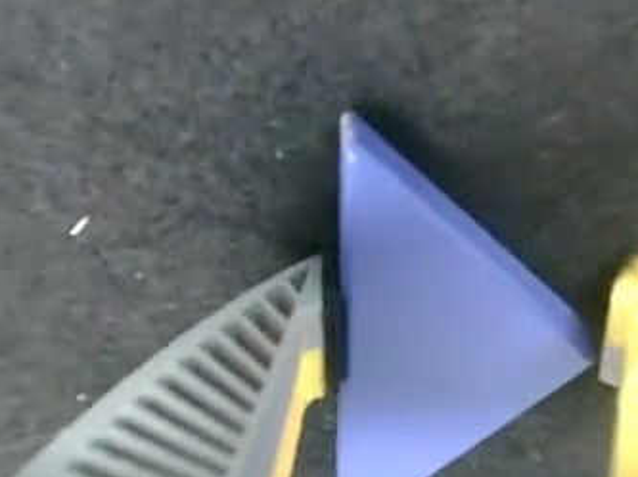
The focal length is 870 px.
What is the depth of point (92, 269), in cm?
10.8
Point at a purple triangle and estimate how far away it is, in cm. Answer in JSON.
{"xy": [430, 343], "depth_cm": 10.9}
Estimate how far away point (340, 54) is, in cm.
9.3
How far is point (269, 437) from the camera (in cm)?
9.2
